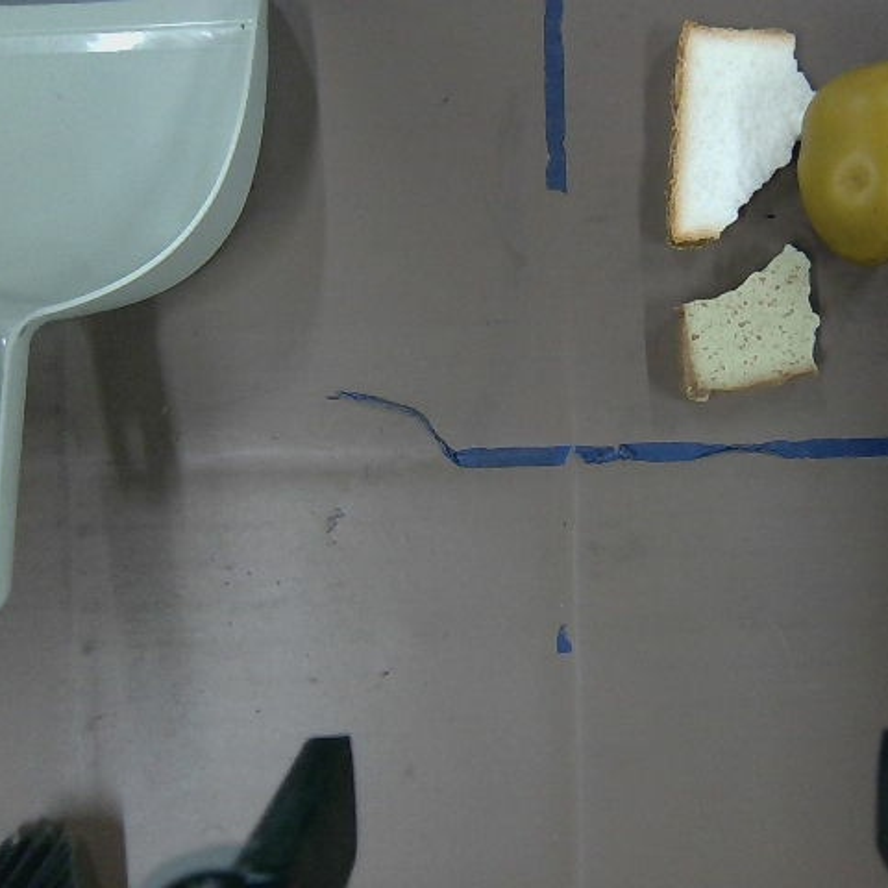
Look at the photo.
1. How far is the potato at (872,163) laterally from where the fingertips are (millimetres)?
Right 133 millimetres.
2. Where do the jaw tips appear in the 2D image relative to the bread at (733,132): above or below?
Below.
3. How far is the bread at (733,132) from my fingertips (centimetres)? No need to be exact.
35 centimetres.
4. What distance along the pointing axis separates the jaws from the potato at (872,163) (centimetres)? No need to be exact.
25 centimetres.
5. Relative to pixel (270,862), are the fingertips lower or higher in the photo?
Higher.
